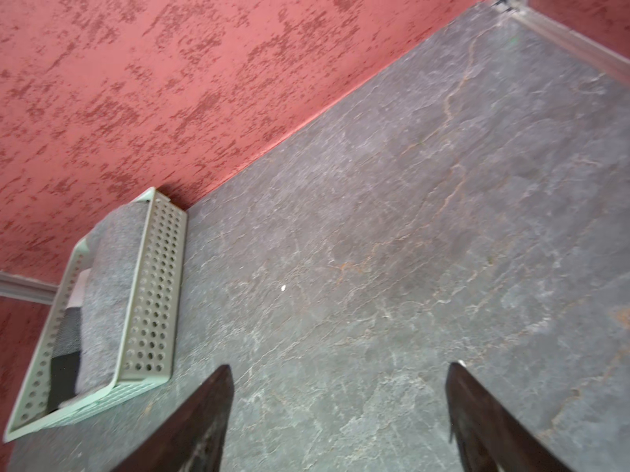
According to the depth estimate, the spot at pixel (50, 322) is 52.8 centimeters from the camera.
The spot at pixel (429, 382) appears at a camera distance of 24.5 centimeters.
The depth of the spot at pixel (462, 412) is 8.1 centimeters.
